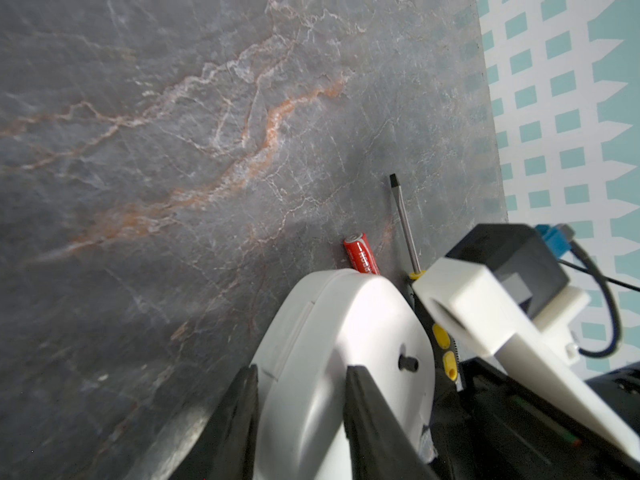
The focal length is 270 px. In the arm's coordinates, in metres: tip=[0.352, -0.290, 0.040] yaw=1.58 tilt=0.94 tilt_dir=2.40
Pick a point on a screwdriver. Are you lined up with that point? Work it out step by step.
Screwdriver: pixel (406, 225)
Where the gripper would land, going straight down: (298, 384)
Error right in the picture ≈ 0.127 m
Error up in the picture ≈ 0.072 m
Picture right, in the arm's axes = (cos(yaw), sin(yaw)) = (cos(1.58), sin(1.58)) = (-0.009, 1.000)
Picture up, in the arm's axes = (-sin(yaw), cos(yaw)) = (-1.000, -0.009)
Move = error right * picture right + error up * picture up = 0.127 * (-0.009, 1.000) + 0.072 * (-1.000, -0.009) = (-0.073, 0.126) m
Goal = tip + move = (0.352, -0.290) + (-0.073, 0.126) = (0.279, -0.164) m
Distance to move = sqrt((-0.073)^2 + 0.126^2) = 0.146 m
Lined up (within 0.02 m)? 0.146 >= 0.02, so no
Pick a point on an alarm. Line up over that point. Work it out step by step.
Alarm: pixel (343, 332)
Where the gripper would land, going straight down: (298, 384)
Error right in the picture ≈ 0.014 m
Error up in the picture ≈ 0.016 m
Picture right, in the arm's axes = (cos(yaw), sin(yaw)) = (cos(1.58), sin(1.58)) = (-0.009, 1.000)
Picture up, in the arm's axes = (-sin(yaw), cos(yaw)) = (-1.000, -0.009)
Move = error right * picture right + error up * picture up = 0.014 * (-0.009, 1.000) + 0.016 * (-1.000, -0.009) = (-0.016, 0.014) m
Goal = tip + move = (0.352, -0.290) + (-0.016, 0.014) = (0.336, -0.276) m
Distance to move = sqrt((-0.016)^2 + 0.014^2) = 0.021 m
Lined up before moving (within 0.02 m)? 0.021 >= 0.02, so no
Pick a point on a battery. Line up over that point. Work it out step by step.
Battery: pixel (360, 258)
Where the gripper would land, going straight down: (298, 384)
Error right in the picture ≈ 0.064 m
Error up in the picture ≈ 0.045 m
Picture right, in the arm's axes = (cos(yaw), sin(yaw)) = (cos(1.58), sin(1.58)) = (-0.009, 1.000)
Picture up, in the arm's axes = (-sin(yaw), cos(yaw)) = (-1.000, -0.009)
Move = error right * picture right + error up * picture up = 0.064 * (-0.009, 1.000) + 0.045 * (-1.000, -0.009) = (-0.046, 0.064) m
Goal = tip + move = (0.352, -0.290) + (-0.046, 0.064) = (0.306, -0.226) m
Distance to move = sqrt((-0.046)^2 + 0.064^2) = 0.079 m
Lined up before moving (within 0.02 m)? 0.079 >= 0.02, so no
